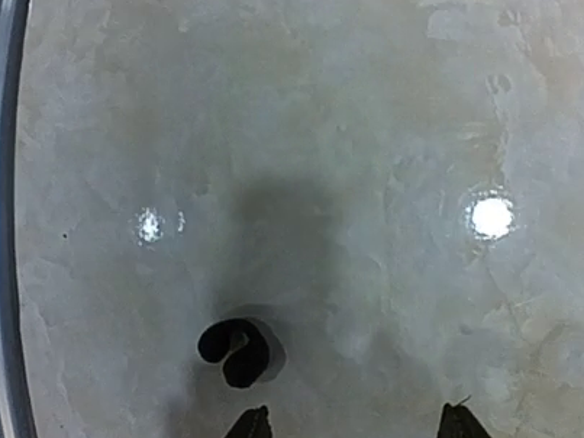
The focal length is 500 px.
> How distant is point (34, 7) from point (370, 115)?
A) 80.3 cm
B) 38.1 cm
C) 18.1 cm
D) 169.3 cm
C
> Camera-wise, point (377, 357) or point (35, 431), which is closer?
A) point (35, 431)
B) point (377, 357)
B
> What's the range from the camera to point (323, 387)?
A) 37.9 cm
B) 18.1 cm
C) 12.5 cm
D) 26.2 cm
B
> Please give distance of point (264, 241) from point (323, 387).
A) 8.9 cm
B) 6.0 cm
B
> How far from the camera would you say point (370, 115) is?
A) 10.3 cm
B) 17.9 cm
B
